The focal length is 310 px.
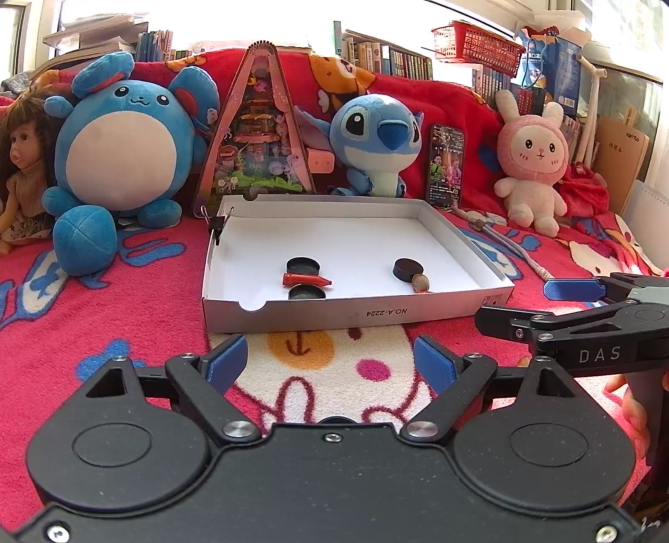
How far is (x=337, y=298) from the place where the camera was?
0.235 m

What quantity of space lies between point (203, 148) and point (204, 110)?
54 mm

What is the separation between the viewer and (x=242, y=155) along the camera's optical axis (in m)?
0.398

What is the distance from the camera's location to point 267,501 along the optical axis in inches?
1.56

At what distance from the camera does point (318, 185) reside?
0.459 m

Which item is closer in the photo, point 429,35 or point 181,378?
point 181,378

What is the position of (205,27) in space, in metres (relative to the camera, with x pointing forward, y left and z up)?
(0.500, 0.280, 0.519)

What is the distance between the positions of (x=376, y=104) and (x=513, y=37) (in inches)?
25.37

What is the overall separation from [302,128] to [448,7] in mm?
563

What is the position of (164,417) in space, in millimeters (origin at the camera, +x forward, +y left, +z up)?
(57, 38, -35)

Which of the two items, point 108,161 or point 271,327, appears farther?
point 108,161

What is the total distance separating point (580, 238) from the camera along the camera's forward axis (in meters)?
0.514

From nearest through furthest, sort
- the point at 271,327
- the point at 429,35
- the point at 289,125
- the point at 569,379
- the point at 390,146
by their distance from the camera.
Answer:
the point at 569,379
the point at 271,327
the point at 289,125
the point at 390,146
the point at 429,35

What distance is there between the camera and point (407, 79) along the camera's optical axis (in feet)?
1.670

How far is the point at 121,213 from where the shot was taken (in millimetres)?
343

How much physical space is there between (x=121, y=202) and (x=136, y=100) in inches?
5.05

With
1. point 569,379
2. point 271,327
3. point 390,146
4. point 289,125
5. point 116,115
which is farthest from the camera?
point 390,146

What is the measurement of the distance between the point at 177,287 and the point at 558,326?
0.974ft

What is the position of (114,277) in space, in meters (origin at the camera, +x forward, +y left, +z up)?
(0.261, 0.221, -0.015)

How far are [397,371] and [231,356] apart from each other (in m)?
0.150

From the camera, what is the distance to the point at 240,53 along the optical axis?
1.307ft

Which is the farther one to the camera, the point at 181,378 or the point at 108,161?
the point at 108,161

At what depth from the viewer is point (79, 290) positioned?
9.24 inches
